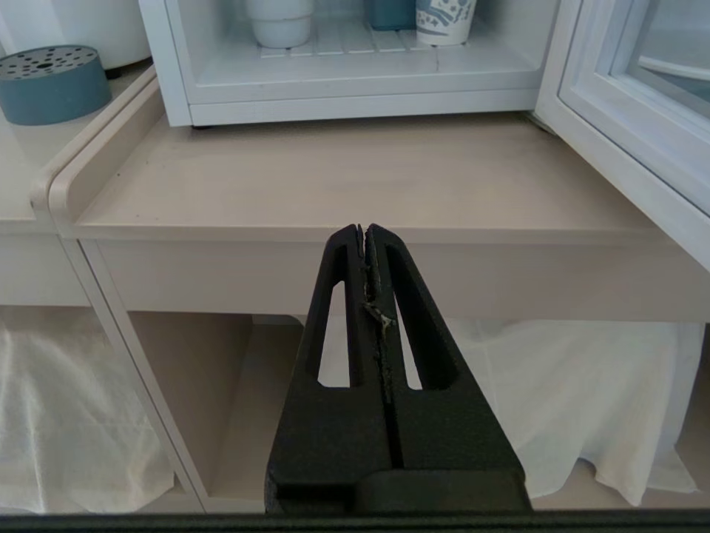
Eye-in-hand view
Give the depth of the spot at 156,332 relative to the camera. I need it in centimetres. 49.6 centimetres
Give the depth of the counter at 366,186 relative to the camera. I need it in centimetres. 38.6 centimetres
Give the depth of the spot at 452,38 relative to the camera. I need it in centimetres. 47.7 centimetres
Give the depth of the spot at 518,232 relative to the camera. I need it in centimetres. 34.6 centimetres
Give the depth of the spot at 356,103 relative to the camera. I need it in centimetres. 44.5 centimetres
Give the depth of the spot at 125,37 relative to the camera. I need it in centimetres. 58.3 centimetres
